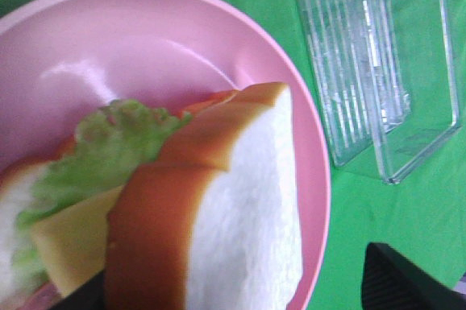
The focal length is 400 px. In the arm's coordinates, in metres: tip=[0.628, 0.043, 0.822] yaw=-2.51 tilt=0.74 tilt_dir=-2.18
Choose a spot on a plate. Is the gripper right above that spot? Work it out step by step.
Plate: pixel (79, 51)
Spot straight below the gripper: (126, 212)
Error right in the picture ≈ -0.020 m
Error up in the picture ≈ 0.071 m
Picture right, in the arm's axes = (cos(yaw), sin(yaw)) = (cos(-2.51), sin(-2.51)) = (-0.807, -0.590)
Picture up, in the arm's axes = (-sin(yaw), cos(yaw)) = (0.590, -0.807)
Move = error right * picture right + error up * picture up = -0.020 * (-0.807, -0.590) + 0.071 * (0.590, -0.807) = (0.058, -0.045) m
Target = tip + move = (0.628, 0.043) + (0.058, -0.045) = (0.686, -0.002) m
Distance to move = sqrt(0.058^2 + (-0.045)^2) = 0.073 m
Lined up (within 0.02 m)? 0.073 >= 0.02, so no
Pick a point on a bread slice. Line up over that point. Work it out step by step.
Bread slice: pixel (169, 220)
Spot straight below the gripper: (126, 212)
Error right in the picture ≈ -0.043 m, after correcting for the viewing angle (in raw pixels, the point is right of the landing spot)
Error up in the picture ≈ 0.029 m, after correcting for the viewing angle (in raw pixels, the point is below the landing spot)
Picture right, in the arm's axes = (cos(yaw), sin(yaw)) = (cos(-2.51), sin(-2.51)) = (-0.807, -0.590)
Picture up, in the arm's axes = (-sin(yaw), cos(yaw)) = (0.590, -0.807)
Move = error right * picture right + error up * picture up = -0.043 * (-0.807, -0.590) + 0.029 * (0.590, -0.807) = (0.052, 0.002) m
Target = tip + move = (0.628, 0.043) + (0.052, 0.002) = (0.680, 0.045) m
Distance to move = sqrt(0.052^2 + 0.002^2) = 0.052 m
Lined up before the move (within 0.02 m)? 0.052 >= 0.02, so no
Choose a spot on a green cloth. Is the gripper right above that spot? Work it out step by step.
Green cloth: pixel (438, 217)
Spot straight below the gripper: (126, 212)
Error right in the picture ≈ 0.358 m
Error up in the picture ≈ -0.065 m
Picture right, in the arm's axes = (cos(yaw), sin(yaw)) = (cos(-2.51), sin(-2.51)) = (-0.807, -0.590)
Picture up, in the arm's axes = (-sin(yaw), cos(yaw)) = (0.590, -0.807)
Move = error right * picture right + error up * picture up = 0.358 * (-0.807, -0.590) + (-0.065) * (0.590, -0.807) = (-0.327, -0.159) m
Target = tip + move = (0.628, 0.043) + (-0.327, -0.159) = (0.301, -0.116) m
Distance to move = sqrt((-0.327)^2 + (-0.159)^2) = 0.364 m
Lined up (within 0.02 m)? 0.364 >= 0.02, so no
